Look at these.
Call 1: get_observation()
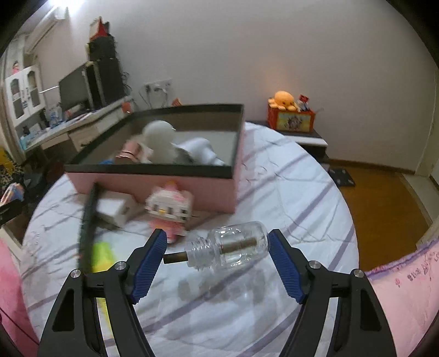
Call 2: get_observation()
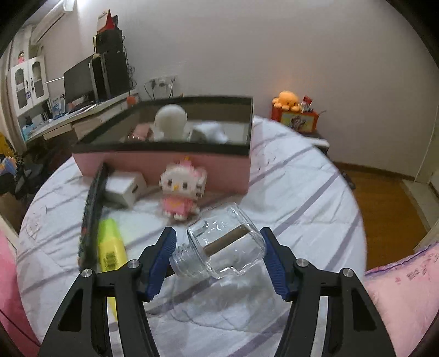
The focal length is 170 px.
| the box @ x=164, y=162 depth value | 17.2 cm. |
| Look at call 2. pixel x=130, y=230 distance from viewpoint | 14.6 cm. |
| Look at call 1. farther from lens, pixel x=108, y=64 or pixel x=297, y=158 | Pixel x=108, y=64. |
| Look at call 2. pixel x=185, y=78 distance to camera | 107.5 cm. |
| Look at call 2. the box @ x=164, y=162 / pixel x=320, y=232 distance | 17.1 cm. |
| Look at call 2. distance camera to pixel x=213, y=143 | 15.1 cm. |
